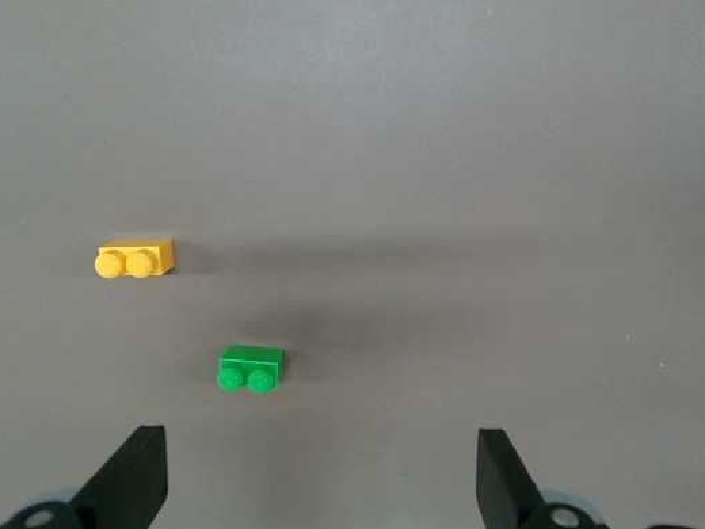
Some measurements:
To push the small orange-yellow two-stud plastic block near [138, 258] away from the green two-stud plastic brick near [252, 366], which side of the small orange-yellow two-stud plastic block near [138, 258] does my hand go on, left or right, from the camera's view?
right

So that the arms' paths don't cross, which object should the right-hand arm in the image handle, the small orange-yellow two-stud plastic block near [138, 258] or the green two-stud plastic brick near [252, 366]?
the green two-stud plastic brick

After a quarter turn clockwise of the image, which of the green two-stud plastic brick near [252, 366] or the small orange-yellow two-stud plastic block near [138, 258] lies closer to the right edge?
the small orange-yellow two-stud plastic block

